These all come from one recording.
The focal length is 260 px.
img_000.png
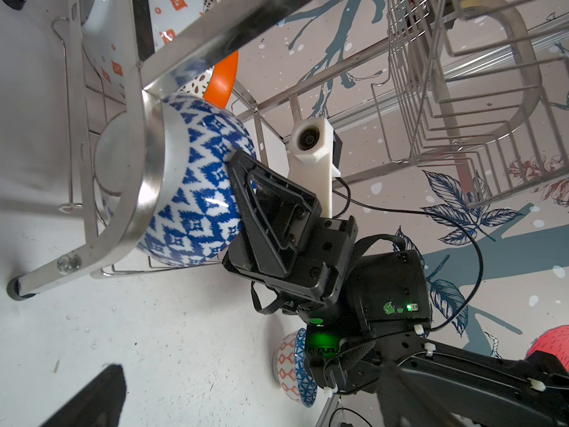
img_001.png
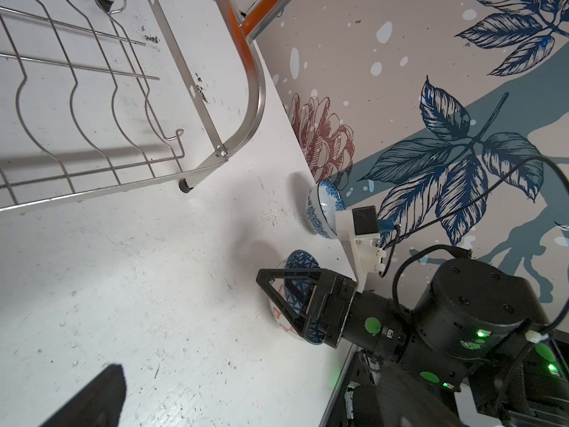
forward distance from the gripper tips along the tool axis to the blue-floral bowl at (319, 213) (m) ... 0.37
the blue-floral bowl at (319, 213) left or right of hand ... right
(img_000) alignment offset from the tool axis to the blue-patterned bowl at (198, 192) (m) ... left: 0.03, up: 0.04
